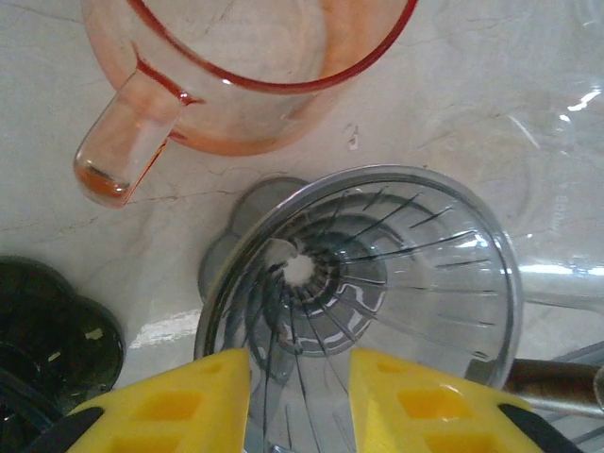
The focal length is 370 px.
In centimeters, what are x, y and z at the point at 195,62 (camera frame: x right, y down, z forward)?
(-2.1, -3.4, 7.7)

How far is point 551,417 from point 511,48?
25.0cm

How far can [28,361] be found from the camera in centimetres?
14.5

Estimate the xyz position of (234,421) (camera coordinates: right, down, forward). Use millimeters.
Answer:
(-12, 38, 73)

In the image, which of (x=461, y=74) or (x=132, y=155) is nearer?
(x=132, y=155)

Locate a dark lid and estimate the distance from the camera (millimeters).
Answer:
(47, 330), 148 millimeters

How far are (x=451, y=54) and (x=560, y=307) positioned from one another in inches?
7.15

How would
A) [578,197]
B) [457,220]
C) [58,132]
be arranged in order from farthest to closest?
[578,197] → [58,132] → [457,220]

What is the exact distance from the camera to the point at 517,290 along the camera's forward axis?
11.7 centimetres

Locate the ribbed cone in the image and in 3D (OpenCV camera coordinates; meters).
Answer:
(359, 283), at (0.030, 0.026, 0.176)

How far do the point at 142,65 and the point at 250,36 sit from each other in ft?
0.28

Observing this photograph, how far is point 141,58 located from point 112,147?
0.072 feet

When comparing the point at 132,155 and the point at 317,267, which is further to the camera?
the point at 317,267

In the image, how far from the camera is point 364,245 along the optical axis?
0.503 feet

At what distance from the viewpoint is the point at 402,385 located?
70 mm

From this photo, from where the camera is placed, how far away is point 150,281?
0.17m

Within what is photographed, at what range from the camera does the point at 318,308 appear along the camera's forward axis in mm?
185

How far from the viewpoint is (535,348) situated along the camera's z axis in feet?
0.81

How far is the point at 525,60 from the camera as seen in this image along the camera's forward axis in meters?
0.20
